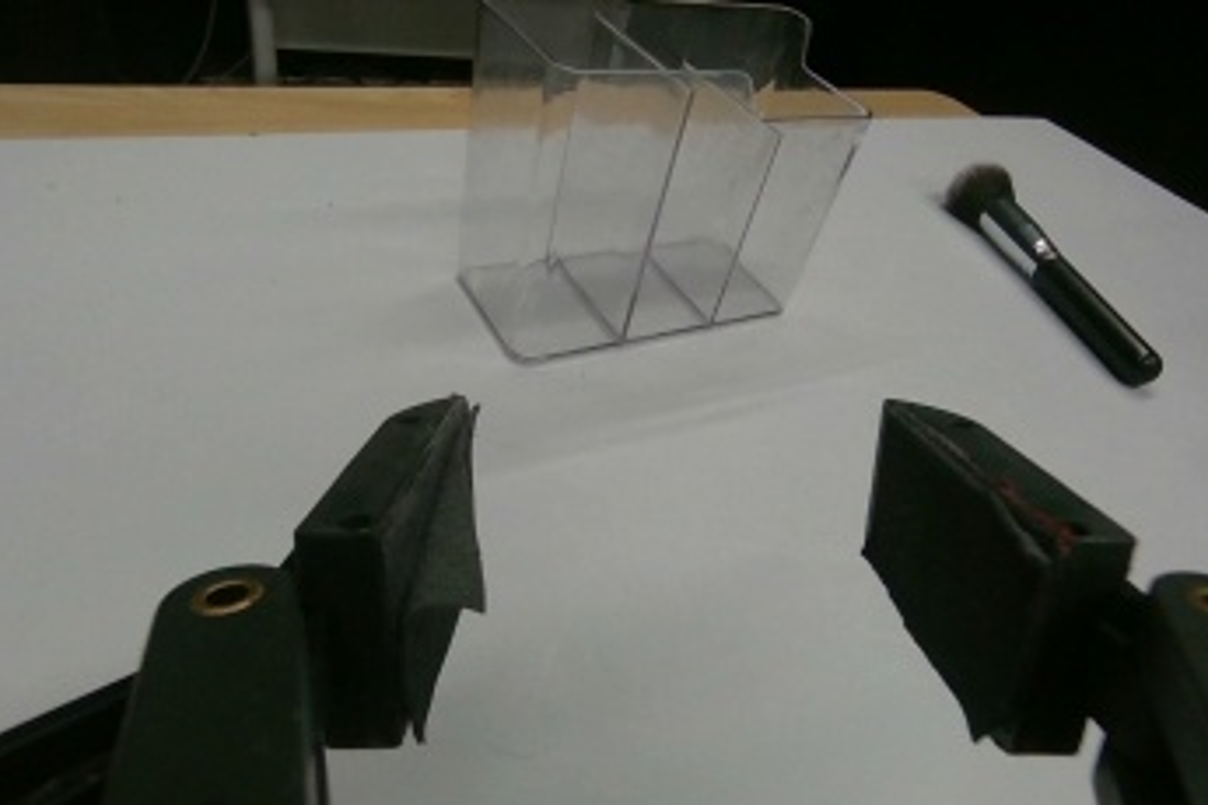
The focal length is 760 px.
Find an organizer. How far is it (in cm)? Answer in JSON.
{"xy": [663, 134], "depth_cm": 22.1}
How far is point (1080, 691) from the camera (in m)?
0.07
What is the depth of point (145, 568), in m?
0.18
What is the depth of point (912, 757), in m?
0.19
